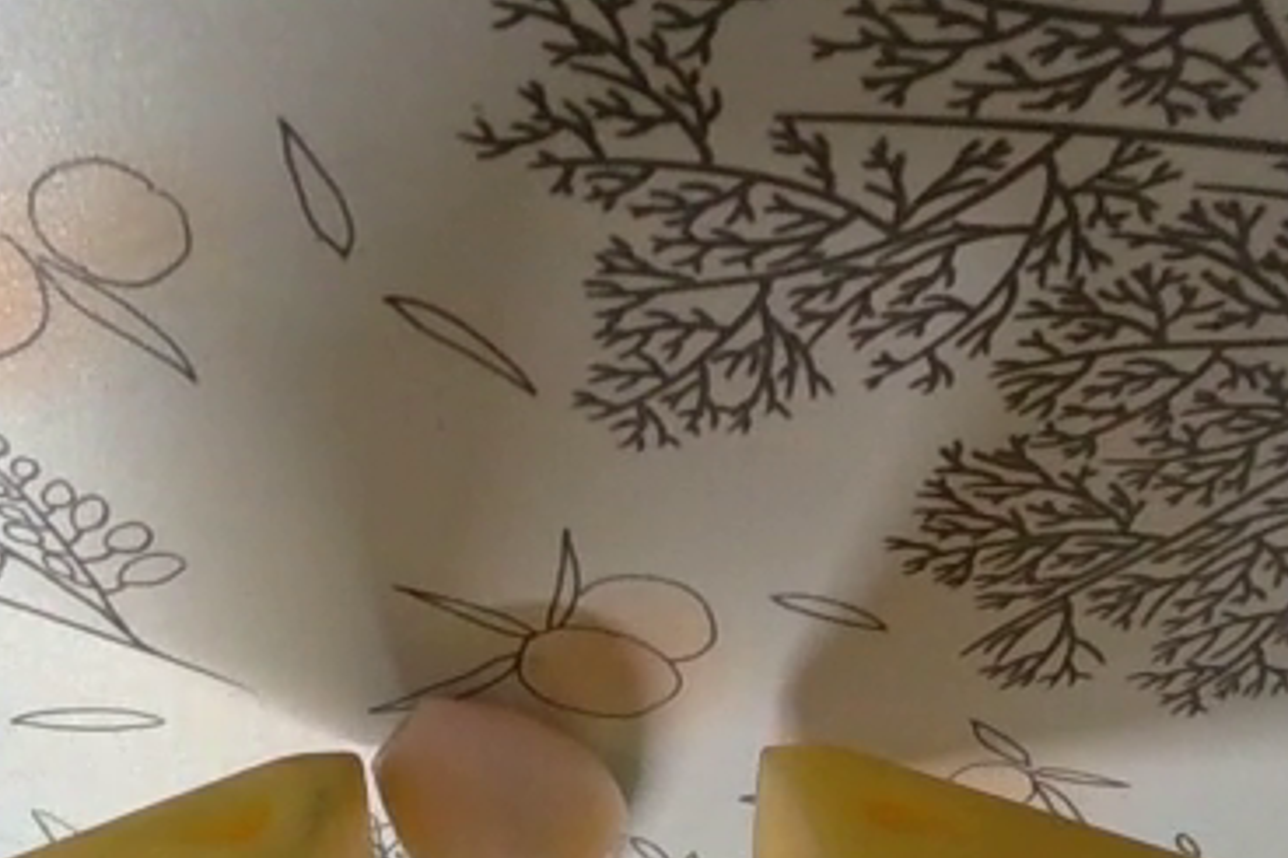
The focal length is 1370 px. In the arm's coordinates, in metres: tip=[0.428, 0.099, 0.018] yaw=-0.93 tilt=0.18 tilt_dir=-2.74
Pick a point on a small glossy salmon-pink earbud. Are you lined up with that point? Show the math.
Small glossy salmon-pink earbud: at (509, 817)
Where the gripper would land: (563, 810)
Gap right in the picture ≈ -0.004 m
Gap up in the picture ≈ 0.002 m
Picture right, in the arm's axes = (cos(yaw), sin(yaw)) = (cos(-0.93), sin(-0.93)) = (0.598, -0.802)
Picture up, in the arm's axes = (-sin(yaw), cos(yaw)) = (0.802, 0.598)
Move = gap right × picture right + gap up × picture up = -0.004 × (0.598, -0.802) + 0.002 × (0.802, 0.598) = (-0.001, 0.004) m
Goal = tip + move = (0.428, 0.099) + (-0.001, 0.004) = (0.427, 0.103) m
Distance to move = √((-0.001)² + 0.004²) = 0.004 m
Lined up (within 0.02 m)? 0.004 < 0.02, so yes
